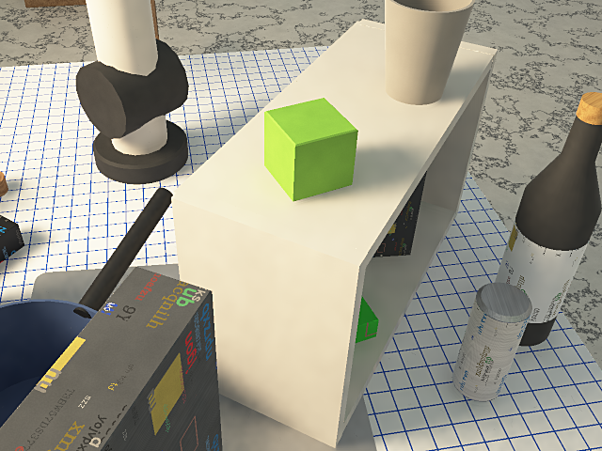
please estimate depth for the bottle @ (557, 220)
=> The camera is 0.671 m from the bottle @ (557, 220).
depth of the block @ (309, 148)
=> It's roughly 0.542 m from the lens.
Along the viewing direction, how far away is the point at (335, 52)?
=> Estimated at 0.788 m.
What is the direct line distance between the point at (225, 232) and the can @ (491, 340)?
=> Somewhere around 0.288 m.
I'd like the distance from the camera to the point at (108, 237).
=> The camera is 0.904 m from the point at (108, 237).
